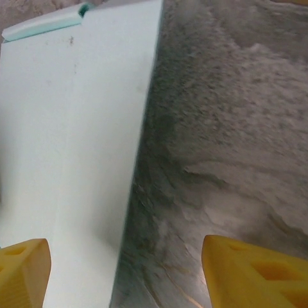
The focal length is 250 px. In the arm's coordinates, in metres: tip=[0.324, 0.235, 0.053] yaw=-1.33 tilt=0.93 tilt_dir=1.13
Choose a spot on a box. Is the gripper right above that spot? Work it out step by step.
Box: pixel (71, 141)
Going straight down, the gripper lands at: (181, 232)
Gap right in the picture ~ -0.027 m
Gap up in the picture ~ 0.044 m
Picture right, in the arm's axes = (cos(yaw), sin(yaw)) = (cos(-1.33), sin(-1.33)) = (0.238, -0.971)
Picture up, in the arm's axes = (-sin(yaw), cos(yaw)) = (0.971, 0.238)
Move = gap right * picture right + gap up * picture up = -0.027 * (0.238, -0.971) + 0.044 * (0.971, 0.238) = (0.036, 0.037) m
New position = tip + move = (0.324, 0.235) + (0.036, 0.037) = (0.360, 0.272) m
Distance to move = sqrt(0.036**2 + 0.037**2) = 0.052 m
Lined up (within 0.02 m)? 0.052 >= 0.02, so no
